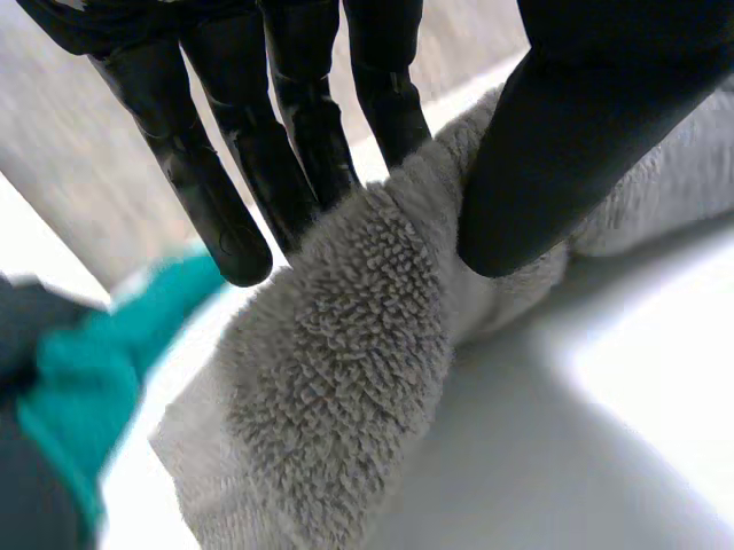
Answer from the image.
### Quick one: depth of the surface at (2, 306)?
0.281 m

### Of the surface at (22, 368) and the surface at (430, 49), which has the smaller depth?
the surface at (22, 368)

### From the camera, how far is the surface at (78, 351)?
0.282 m

### Depth estimate for the surface at (68, 250), please.
0.611 m

### The surface at (192, 312) and the surface at (79, 102): how much farther off is the second one?
0.220 m

### Distance between the surface at (79, 102) and the surface at (78, 351) please
0.424 m

